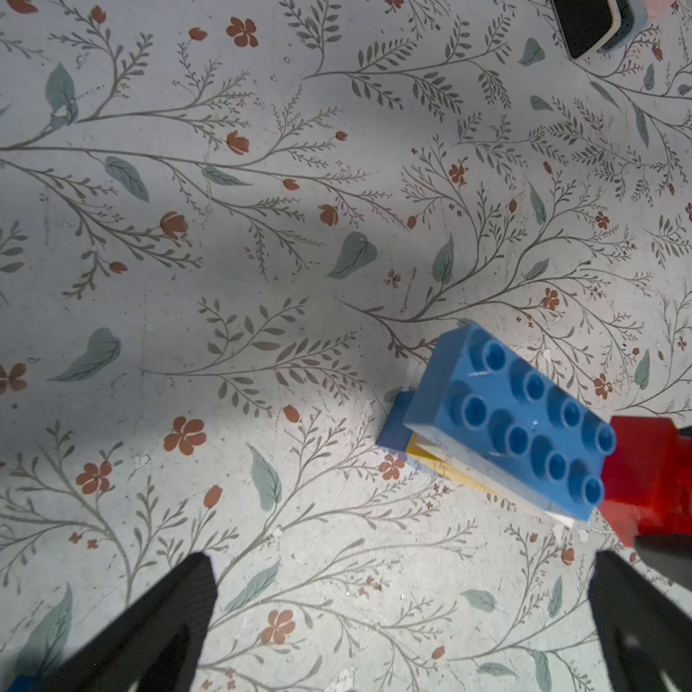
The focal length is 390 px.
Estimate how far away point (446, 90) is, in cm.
26.5
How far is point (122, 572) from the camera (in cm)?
16.4
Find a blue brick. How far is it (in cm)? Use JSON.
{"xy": [487, 405], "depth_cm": 10.7}
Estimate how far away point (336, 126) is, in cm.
22.8
